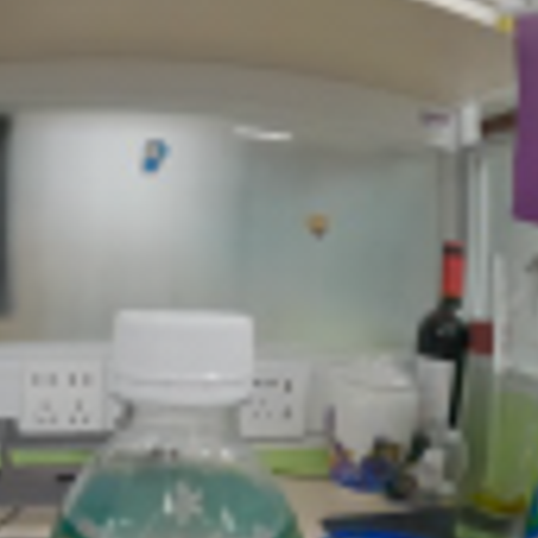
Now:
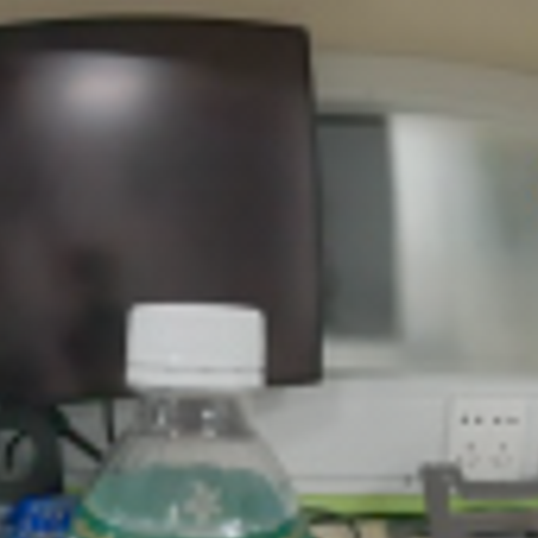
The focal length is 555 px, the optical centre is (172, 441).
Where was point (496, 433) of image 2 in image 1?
[72, 393]
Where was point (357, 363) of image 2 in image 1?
out of view
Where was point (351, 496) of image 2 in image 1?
out of view
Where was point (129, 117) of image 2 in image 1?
out of view
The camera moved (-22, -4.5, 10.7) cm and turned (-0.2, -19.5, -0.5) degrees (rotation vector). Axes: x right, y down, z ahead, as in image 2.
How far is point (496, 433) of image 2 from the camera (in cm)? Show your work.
Same point in image 1: (72, 393)
Lens distortion: too large to triangulate
Depth by eye ≈ 47.2 cm
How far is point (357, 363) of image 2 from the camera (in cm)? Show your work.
Same point in image 1: out of view, so can't triangulate
Depth by eye ≈ 52.1 cm
